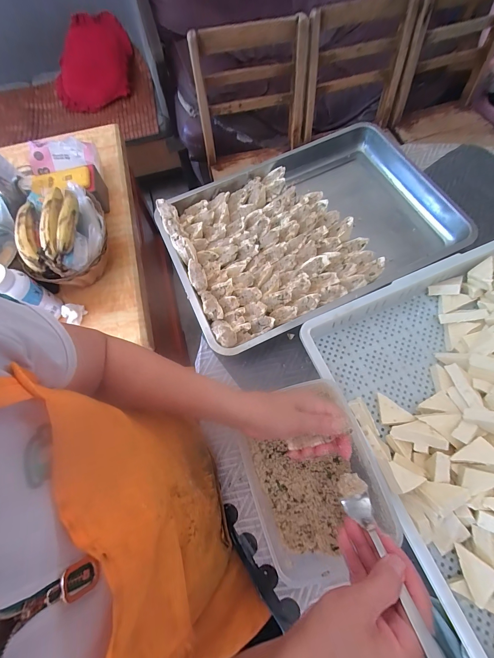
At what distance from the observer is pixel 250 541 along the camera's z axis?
15.11 inches

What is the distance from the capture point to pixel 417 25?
0.946 meters

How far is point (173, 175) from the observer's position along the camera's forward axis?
1451 millimetres

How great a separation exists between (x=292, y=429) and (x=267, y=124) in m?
1.207

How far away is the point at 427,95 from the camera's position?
4.044ft

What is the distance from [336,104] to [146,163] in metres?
0.904

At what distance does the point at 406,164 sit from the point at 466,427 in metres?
0.508

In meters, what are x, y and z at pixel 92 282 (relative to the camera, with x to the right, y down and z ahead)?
(-0.387, -0.116, 0.700)

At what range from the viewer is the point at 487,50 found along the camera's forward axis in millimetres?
1101

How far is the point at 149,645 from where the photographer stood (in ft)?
0.618

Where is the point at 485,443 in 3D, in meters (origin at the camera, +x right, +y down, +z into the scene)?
(0.294, 0.141, 0.344)

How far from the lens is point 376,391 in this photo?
1.426 ft

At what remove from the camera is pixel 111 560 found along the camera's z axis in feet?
0.544

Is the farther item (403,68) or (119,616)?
(403,68)

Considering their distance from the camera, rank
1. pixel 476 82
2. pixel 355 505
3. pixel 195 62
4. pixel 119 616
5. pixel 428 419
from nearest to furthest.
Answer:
pixel 119 616, pixel 355 505, pixel 428 419, pixel 195 62, pixel 476 82

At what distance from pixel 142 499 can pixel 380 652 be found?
0.679ft

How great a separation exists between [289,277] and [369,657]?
0.440 m

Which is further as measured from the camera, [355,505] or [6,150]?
[6,150]

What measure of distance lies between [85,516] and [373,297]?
1.451 ft

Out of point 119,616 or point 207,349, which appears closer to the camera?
point 119,616

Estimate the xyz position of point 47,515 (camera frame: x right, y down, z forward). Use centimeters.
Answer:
(-12.0, 11.2, 16.8)

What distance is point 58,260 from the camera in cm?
60.9

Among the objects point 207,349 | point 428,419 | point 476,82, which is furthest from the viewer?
point 476,82
